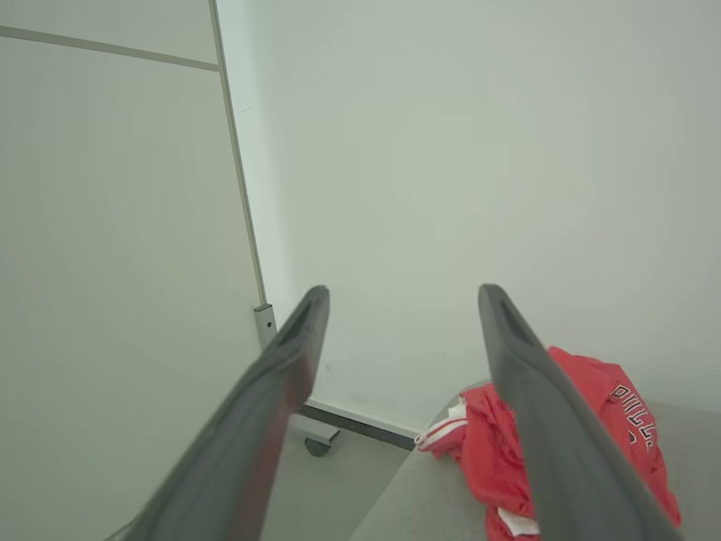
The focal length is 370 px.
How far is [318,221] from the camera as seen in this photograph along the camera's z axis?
0.88 meters

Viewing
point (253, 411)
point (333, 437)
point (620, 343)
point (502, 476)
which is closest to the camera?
point (253, 411)

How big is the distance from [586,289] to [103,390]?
33.69 inches

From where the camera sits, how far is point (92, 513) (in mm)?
658

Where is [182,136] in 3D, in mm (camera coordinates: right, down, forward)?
(-347, -264, 761)

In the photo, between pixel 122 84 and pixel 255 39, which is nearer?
pixel 122 84

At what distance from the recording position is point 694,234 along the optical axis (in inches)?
18.40

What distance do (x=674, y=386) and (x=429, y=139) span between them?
59.1 centimetres

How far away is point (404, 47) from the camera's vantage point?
68.1cm

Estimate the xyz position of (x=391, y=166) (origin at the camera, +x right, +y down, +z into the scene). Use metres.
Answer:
(0.066, -0.211, 0.744)

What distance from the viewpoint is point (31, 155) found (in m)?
0.58

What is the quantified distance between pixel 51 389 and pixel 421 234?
0.69 m

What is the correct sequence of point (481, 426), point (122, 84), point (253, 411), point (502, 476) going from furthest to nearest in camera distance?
point (122, 84)
point (481, 426)
point (502, 476)
point (253, 411)

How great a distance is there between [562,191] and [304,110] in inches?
22.80

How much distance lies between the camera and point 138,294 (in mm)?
713

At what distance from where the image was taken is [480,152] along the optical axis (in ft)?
2.08

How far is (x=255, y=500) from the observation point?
64mm

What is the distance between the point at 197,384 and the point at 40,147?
1.654 ft

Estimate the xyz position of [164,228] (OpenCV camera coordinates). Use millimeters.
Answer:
(-375, -82, 745)

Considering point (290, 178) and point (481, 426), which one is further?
point (290, 178)

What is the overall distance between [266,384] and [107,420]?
0.78 metres

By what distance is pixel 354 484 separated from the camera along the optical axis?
0.81 metres

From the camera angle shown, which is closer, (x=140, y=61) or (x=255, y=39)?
(x=140, y=61)
